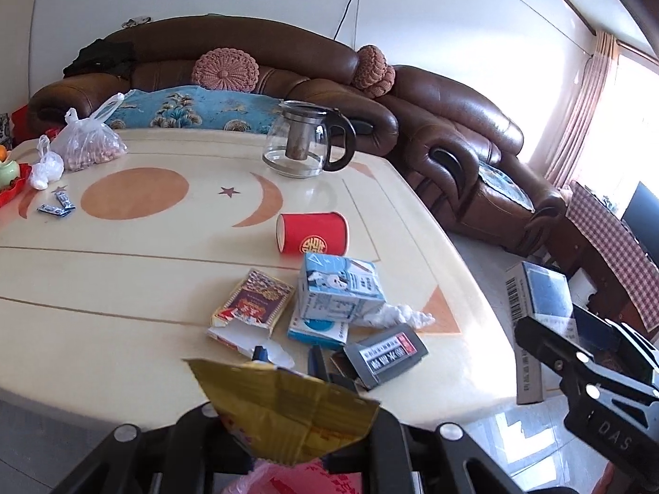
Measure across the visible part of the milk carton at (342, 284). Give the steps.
Real size: about 7.2 cm
Edges: (339, 322), (345, 257)
Size in the image = sqrt((345 - 339)^2 + (322 - 257)^2) = 65 px
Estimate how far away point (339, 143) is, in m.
1.13
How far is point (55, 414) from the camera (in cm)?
19.3
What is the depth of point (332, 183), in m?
0.60
